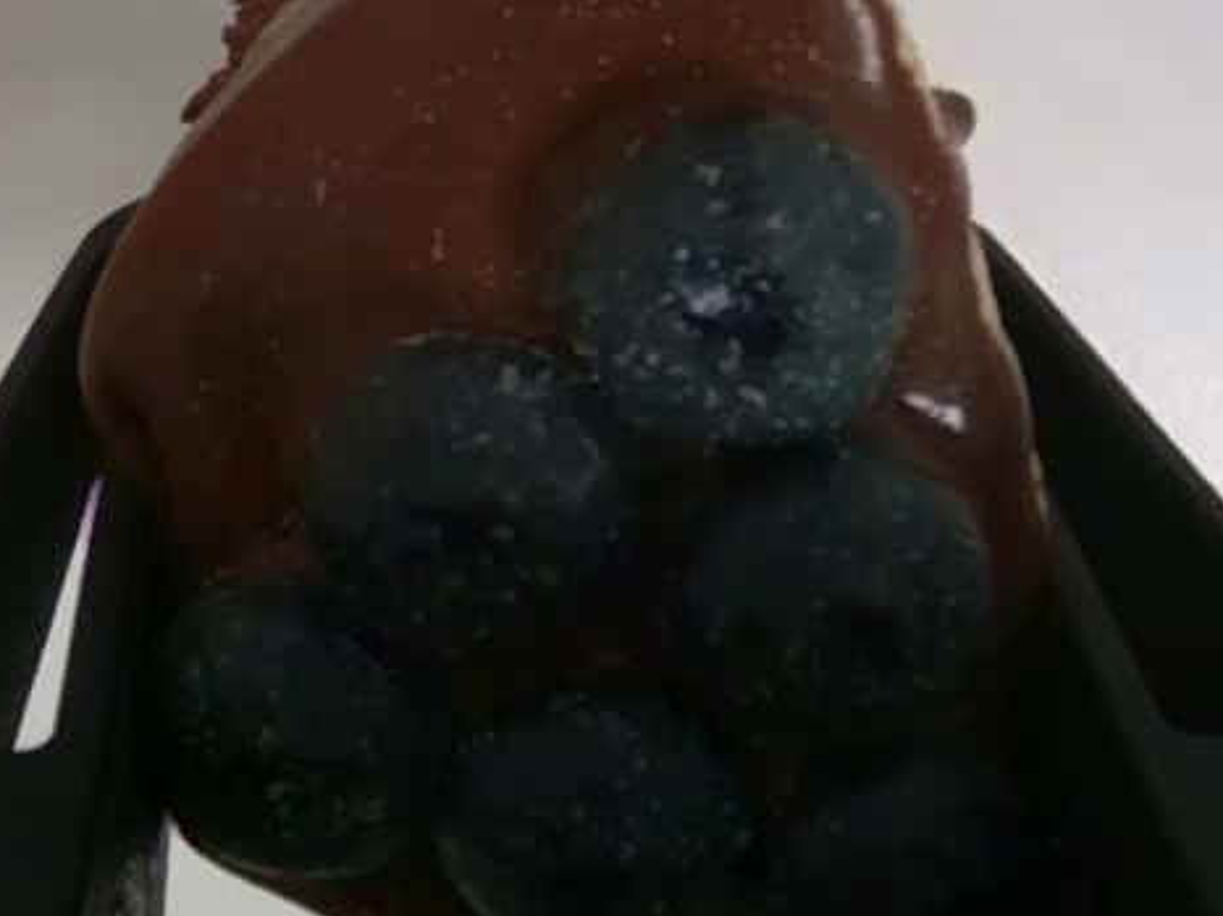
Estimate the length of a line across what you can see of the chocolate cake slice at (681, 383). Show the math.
Actual size ≈ 5.1 cm
Edge pixels: (142, 486), (993, 324)
Size in pixels = √((993 - 142)² + (486 - 324)²) = 866 px
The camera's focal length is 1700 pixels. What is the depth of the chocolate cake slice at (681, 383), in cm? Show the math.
Depth = focal length · actual size / size in pixels = 1700 · 5.1 / 866 = 10.0 cm
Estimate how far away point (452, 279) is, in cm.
9.5
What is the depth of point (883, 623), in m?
0.090
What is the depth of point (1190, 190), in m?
0.199
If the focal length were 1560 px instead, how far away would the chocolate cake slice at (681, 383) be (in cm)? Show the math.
Depth = focal length · actual size / size in pixels = 1560 · 5.1 / 866 = 9.2 cm
